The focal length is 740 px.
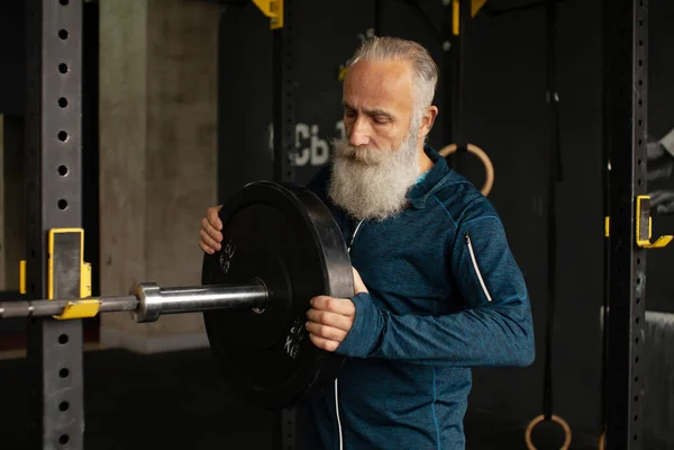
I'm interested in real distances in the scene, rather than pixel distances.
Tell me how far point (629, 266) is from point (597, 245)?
185cm

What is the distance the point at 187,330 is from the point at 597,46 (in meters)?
3.80

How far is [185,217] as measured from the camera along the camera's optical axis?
19.5 feet

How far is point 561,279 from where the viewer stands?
3.80 metres

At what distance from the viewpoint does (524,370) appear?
3.97 meters

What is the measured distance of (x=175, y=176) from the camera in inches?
230

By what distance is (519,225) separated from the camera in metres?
3.97

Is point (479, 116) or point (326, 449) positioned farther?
point (479, 116)

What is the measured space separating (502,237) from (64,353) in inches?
31.3

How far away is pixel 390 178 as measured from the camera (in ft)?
4.81

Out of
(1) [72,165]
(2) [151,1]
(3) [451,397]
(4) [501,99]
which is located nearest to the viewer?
(1) [72,165]

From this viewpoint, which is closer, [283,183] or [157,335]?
[283,183]

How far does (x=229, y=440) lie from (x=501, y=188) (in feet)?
6.43

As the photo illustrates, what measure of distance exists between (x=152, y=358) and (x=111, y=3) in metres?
2.91

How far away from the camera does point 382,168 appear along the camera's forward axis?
1.48m

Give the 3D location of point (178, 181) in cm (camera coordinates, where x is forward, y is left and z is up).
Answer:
(587, 127, 34)

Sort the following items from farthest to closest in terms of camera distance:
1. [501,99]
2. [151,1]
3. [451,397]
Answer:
[151,1] > [501,99] > [451,397]

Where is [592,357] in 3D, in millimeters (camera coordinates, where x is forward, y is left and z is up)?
(3658, -1269, -655)

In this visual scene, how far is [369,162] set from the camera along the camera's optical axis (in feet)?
4.87

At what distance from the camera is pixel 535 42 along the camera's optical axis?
3.88m

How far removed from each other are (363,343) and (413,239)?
30 centimetres

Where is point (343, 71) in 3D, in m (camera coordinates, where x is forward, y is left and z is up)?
(2.67, -0.02, 0.56)

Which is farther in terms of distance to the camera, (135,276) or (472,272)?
(135,276)
